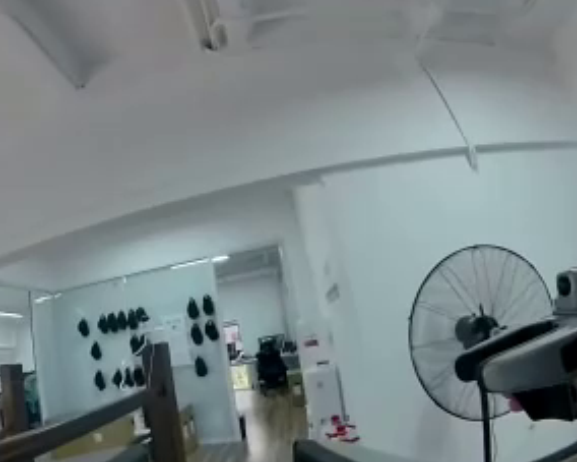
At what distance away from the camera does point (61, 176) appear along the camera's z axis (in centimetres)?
198.2

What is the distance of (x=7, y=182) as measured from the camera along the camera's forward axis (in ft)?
6.55

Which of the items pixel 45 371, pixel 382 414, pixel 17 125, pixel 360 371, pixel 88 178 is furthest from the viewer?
pixel 45 371

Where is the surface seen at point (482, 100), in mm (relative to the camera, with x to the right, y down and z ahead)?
(1434, -987, 2157)

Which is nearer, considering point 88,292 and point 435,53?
point 435,53

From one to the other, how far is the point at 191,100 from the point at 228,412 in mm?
3244

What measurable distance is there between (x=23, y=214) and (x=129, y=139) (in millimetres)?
1055

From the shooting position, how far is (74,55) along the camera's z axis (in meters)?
2.08

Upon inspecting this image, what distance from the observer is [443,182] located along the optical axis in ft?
6.53

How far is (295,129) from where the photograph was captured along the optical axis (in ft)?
6.71

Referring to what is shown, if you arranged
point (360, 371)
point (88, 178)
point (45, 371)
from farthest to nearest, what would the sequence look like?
point (45, 371)
point (88, 178)
point (360, 371)

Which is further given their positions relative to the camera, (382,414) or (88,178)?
(88,178)

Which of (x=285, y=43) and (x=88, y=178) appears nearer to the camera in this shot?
(x=88, y=178)

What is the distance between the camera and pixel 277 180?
1962 mm

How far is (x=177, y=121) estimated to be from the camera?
209.0 centimetres

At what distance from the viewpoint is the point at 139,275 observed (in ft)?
12.06

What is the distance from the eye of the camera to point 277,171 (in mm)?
1939

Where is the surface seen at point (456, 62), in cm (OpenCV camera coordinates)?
(132.4, -133.6, 228.0)

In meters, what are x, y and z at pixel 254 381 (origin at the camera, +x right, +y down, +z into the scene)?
(-0.603, 3.026, 5.676)

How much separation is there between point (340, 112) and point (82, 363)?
163.17 inches

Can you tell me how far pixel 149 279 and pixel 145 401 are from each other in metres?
2.58

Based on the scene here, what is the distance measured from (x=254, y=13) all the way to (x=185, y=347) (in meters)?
3.40

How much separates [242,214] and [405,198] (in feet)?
7.77
